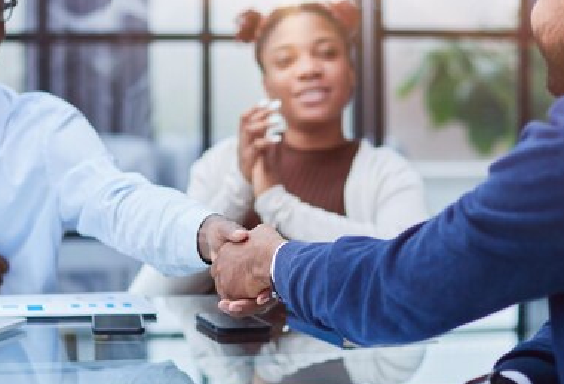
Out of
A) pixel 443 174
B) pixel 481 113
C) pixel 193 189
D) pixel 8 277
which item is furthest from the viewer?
pixel 481 113

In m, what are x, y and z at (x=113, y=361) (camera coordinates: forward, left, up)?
(1.67, 0.24, -0.24)

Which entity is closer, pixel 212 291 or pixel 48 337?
pixel 48 337

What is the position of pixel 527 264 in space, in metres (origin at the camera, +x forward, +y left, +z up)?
(1.14, -0.24, -0.07)

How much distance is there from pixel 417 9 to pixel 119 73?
113 centimetres

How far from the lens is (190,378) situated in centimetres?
155

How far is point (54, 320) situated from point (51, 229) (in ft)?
1.94

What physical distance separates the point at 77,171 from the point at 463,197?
148cm

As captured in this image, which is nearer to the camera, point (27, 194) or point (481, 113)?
point (27, 194)

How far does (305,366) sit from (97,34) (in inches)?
105

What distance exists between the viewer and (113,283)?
420 centimetres

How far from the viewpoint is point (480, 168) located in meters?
5.45

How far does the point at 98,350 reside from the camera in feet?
5.76

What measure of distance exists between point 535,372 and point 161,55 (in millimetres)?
2981

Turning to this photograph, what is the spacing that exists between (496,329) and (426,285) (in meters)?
0.91

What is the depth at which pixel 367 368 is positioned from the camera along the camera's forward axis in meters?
1.64

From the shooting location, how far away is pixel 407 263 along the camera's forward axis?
124cm

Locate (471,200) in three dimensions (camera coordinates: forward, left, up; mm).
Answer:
(1175, -191, -9)

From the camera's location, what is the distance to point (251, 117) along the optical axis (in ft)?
9.86

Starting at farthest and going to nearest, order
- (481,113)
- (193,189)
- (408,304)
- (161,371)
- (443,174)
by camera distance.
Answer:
(481,113)
(443,174)
(193,189)
(161,371)
(408,304)

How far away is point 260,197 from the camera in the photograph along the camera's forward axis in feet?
9.70

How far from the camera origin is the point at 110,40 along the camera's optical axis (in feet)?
13.5

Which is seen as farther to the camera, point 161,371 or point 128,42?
point 128,42
